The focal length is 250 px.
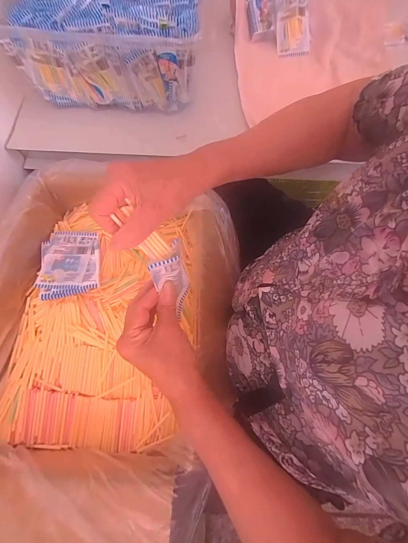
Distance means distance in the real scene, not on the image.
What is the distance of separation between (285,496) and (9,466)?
0.29m

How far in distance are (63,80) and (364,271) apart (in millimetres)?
521

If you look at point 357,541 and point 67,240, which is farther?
point 67,240

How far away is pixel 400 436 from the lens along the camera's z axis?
0.15m

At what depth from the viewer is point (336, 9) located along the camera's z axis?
0.54 meters

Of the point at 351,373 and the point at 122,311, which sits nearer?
the point at 351,373

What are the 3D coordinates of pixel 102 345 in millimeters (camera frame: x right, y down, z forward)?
(-152, 111, 380)

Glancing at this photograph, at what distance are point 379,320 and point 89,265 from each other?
378mm

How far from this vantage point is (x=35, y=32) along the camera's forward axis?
0.34 metres

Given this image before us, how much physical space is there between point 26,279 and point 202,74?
1.400 ft

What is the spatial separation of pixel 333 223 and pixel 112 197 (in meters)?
0.20

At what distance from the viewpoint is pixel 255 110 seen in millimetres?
493

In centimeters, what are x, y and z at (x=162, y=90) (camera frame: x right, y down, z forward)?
(-6.8, -30.0, 42.1)

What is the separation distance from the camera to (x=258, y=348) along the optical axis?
0.30 metres

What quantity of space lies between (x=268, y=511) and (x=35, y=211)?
1.513ft

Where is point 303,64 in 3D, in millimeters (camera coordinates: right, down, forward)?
(204, -426, 523)

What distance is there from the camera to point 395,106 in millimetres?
231

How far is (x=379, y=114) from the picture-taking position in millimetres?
246

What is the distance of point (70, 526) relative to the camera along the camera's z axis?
0.26 m

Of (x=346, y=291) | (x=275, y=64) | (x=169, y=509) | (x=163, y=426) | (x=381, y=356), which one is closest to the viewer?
(x=381, y=356)

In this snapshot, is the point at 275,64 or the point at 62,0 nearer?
the point at 62,0

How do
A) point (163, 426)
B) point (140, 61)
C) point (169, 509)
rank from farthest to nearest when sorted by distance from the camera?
point (140, 61), point (163, 426), point (169, 509)

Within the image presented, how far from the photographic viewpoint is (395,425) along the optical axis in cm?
15.7
